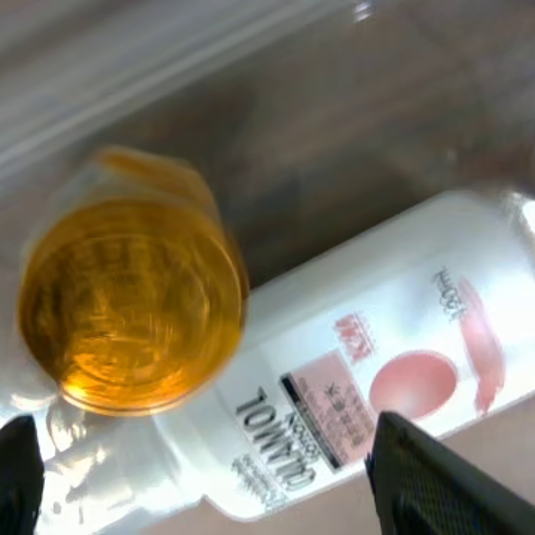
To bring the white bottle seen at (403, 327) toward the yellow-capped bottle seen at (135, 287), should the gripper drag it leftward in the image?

yes

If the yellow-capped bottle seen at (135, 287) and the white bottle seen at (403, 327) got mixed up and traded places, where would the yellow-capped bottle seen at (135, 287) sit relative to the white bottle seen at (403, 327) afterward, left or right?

right

